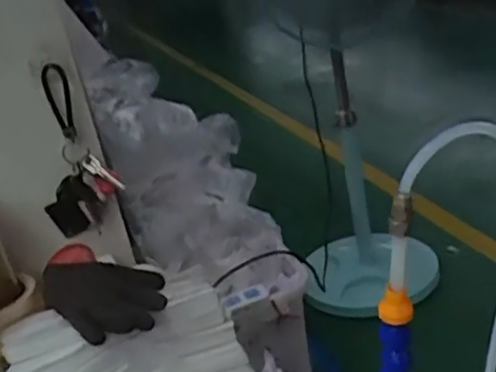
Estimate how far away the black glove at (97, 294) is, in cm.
66.4
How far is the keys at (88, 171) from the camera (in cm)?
75.2
